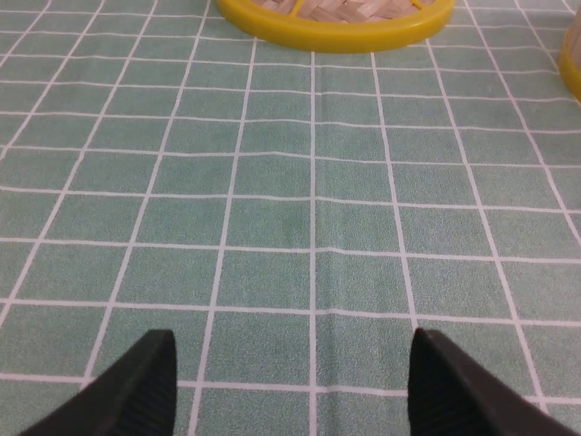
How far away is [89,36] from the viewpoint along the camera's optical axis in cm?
46.4

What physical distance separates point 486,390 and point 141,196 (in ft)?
0.88

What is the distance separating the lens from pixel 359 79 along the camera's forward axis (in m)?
0.43

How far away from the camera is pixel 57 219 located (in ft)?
1.01

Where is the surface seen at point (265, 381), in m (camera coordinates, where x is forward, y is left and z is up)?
(0.244, 0.011, -0.073)

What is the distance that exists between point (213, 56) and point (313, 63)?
8.3cm

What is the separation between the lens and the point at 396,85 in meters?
0.43

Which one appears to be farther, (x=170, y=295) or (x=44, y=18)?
(x=44, y=18)

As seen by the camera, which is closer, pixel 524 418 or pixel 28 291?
pixel 524 418

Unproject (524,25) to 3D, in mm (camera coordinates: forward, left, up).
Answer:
(508, -212, 175)

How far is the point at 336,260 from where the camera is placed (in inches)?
11.63

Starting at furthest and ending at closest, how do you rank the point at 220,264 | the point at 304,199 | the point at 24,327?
the point at 304,199
the point at 220,264
the point at 24,327

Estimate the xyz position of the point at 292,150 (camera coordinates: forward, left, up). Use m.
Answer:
(0.362, -0.001, 0.045)

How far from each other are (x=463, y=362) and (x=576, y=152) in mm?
326

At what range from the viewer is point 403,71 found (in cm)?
44.2

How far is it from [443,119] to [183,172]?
0.19 metres

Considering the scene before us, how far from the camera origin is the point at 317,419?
233mm

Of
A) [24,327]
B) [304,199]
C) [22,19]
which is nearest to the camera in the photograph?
[24,327]

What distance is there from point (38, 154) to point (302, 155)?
170mm

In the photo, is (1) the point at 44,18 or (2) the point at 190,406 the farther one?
(1) the point at 44,18

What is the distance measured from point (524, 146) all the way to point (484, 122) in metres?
0.03

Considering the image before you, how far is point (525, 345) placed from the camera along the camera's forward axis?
26.5 cm

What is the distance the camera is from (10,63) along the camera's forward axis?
0.43 metres
